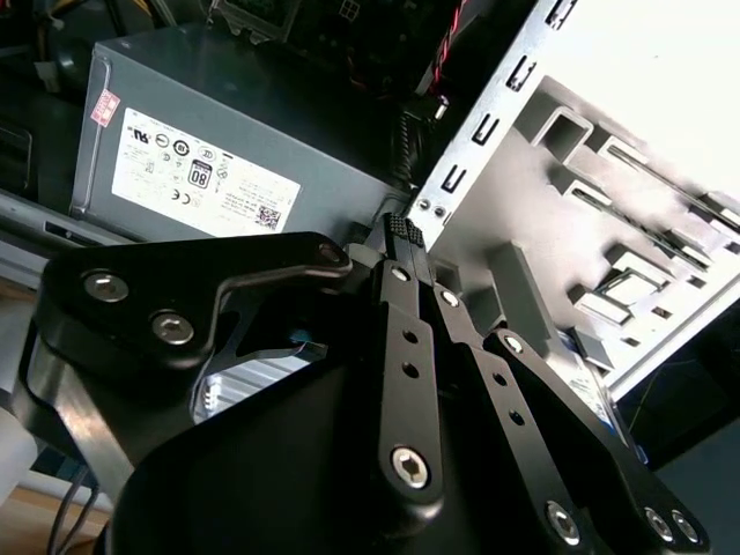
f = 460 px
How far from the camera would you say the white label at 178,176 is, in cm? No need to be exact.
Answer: 20 cm
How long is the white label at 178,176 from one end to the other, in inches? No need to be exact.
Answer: 3 in
